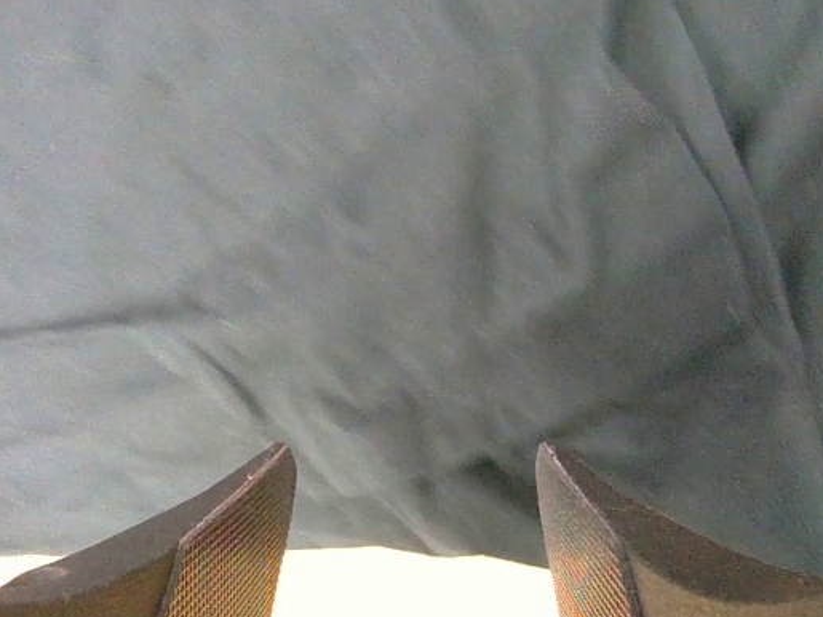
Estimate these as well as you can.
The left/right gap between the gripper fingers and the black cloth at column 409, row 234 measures 0.2 cm to the left.
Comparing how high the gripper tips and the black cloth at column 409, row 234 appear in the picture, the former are lower.
